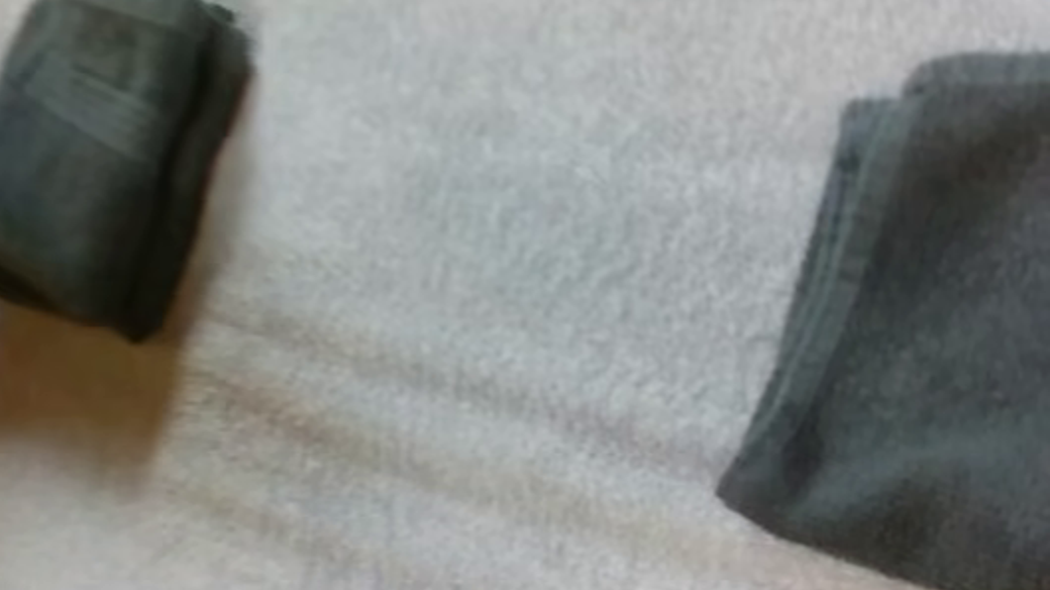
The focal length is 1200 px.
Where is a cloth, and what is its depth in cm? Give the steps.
Location: (894, 456)
Endpoints: (884, 101), (884, 571)
Size in the image = 571 − 101 = 470 px
True size ≈ 13.6 cm
Depth = focal length × true size ÷ size in the image = 1200 × 13.6 ÷ 470 = 34.7 cm
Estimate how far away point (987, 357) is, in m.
0.324
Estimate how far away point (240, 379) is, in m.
0.497
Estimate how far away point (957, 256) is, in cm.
33.1
